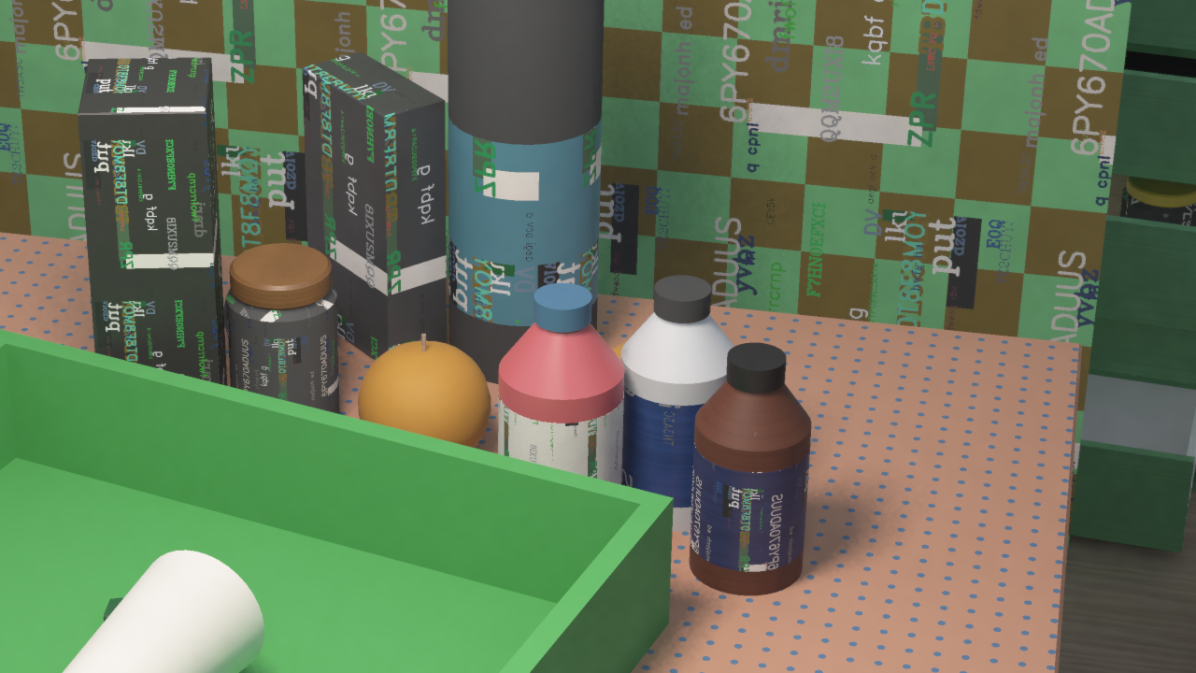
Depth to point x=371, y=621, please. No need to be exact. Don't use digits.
one hundred forty-four centimetres
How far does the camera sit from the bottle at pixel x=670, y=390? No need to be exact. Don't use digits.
one hundred forty-nine centimetres
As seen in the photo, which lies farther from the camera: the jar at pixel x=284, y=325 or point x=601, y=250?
point x=601, y=250
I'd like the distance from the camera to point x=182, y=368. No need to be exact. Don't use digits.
one hundred fifty-five centimetres
